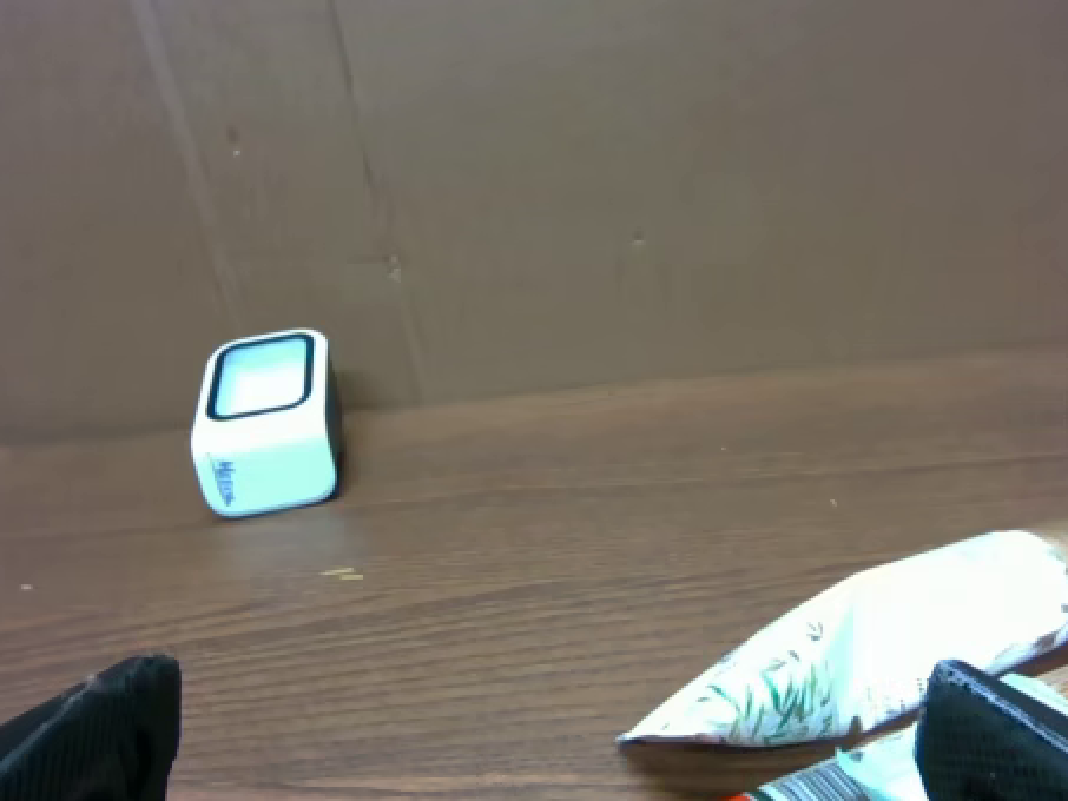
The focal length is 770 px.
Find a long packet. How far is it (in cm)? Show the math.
Position in the image: (993, 597)
Edges: (839, 583), (897, 715)
Size in the image = √((897 − 839)² + (715 − 583)²) = 144 px
True size ≈ 5.7 cm
Depth = focal length × true size / size in the image = 770 × 5.7 / 144 = 30.5 cm
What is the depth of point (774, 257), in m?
0.578
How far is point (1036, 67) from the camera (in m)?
0.510
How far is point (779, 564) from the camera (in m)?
0.396
